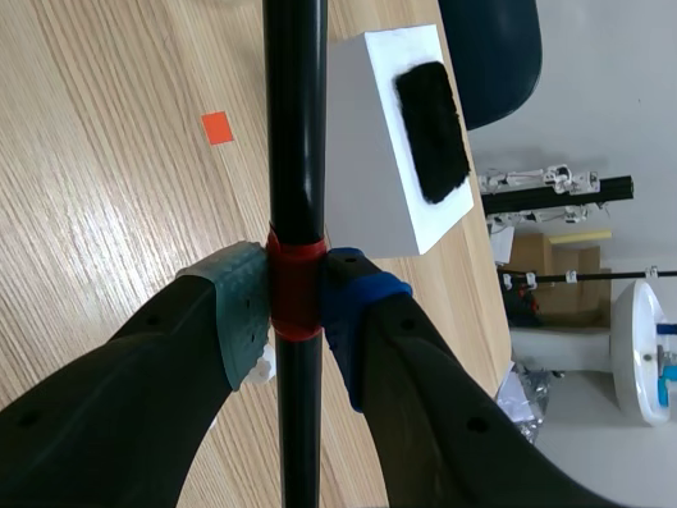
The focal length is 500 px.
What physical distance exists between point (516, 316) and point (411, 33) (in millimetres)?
2185

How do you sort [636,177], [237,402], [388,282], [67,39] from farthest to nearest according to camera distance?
1. [636,177]
2. [237,402]
3. [67,39]
4. [388,282]

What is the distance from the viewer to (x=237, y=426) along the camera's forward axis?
1.042 ft

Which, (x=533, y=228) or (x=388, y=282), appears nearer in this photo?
(x=388, y=282)

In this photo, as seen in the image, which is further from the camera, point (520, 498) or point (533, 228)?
point (533, 228)

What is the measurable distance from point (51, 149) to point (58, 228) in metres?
0.038

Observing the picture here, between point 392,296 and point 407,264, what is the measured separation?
40.5cm

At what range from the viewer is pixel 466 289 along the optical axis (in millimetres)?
610

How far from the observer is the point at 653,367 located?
2110 mm

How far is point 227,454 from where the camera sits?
0.310 meters

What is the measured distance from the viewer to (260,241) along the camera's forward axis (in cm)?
34.2

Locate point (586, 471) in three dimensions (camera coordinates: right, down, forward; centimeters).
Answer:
(110.1, 96.6, 219.6)

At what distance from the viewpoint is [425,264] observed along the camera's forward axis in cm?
53.0

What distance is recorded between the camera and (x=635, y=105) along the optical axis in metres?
1.520

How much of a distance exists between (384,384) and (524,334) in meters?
2.403

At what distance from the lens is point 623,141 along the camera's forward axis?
5.491 ft

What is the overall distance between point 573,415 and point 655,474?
1.251 ft

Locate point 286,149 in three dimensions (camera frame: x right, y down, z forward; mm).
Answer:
(-11, -22, 104)

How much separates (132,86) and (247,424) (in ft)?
0.707

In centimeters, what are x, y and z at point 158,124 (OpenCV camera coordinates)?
(-10.2, -7.3, 28.3)

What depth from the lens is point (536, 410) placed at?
2154mm

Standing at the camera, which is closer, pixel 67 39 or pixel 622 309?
pixel 67 39

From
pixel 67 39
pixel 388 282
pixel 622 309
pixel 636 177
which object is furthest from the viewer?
pixel 622 309
